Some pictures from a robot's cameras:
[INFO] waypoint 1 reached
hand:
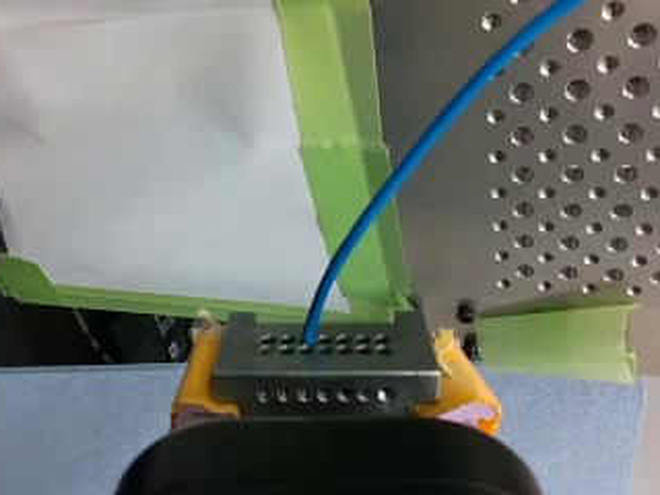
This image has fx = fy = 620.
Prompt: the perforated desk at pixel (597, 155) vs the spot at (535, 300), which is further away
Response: The spot at (535, 300)

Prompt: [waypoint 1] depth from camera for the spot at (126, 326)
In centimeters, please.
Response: About 86.3 cm

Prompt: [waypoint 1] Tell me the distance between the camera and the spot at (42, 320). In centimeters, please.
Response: About 77.9 cm

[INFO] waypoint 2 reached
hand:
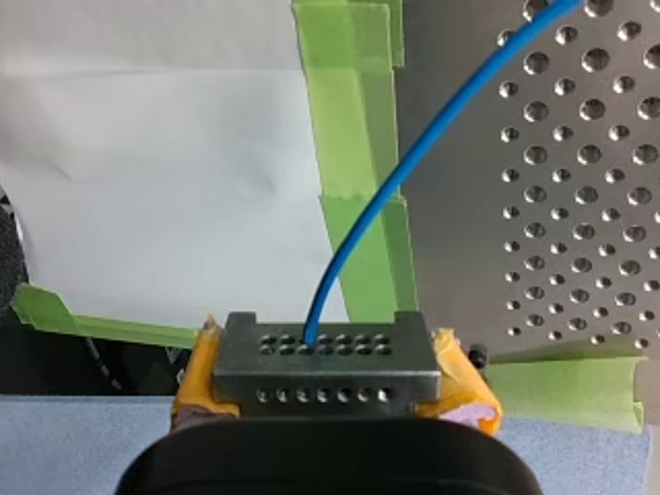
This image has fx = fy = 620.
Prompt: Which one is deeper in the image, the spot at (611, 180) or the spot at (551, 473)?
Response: The spot at (551, 473)

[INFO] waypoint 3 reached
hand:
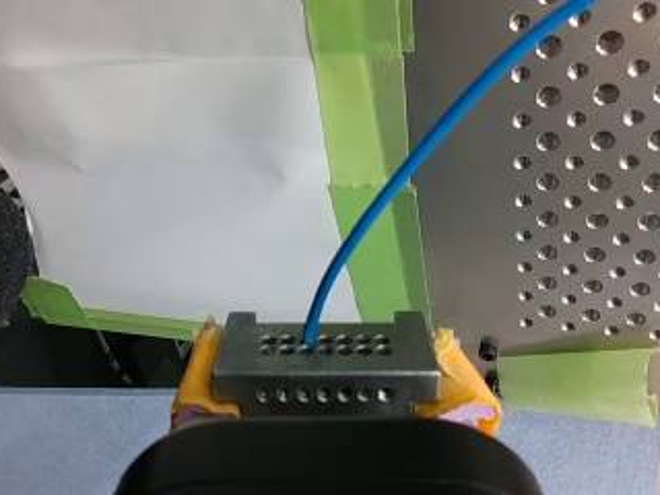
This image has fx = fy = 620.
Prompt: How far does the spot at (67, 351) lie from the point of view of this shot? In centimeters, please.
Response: About 79.4 cm

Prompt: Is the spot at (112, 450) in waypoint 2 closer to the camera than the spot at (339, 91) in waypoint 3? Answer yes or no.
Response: No

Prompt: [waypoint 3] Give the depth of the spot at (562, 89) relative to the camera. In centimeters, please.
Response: About 23.9 cm

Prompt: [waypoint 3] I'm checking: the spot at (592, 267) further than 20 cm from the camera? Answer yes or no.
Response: Yes

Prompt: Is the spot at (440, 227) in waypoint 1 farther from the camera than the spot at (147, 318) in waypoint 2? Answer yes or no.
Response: No

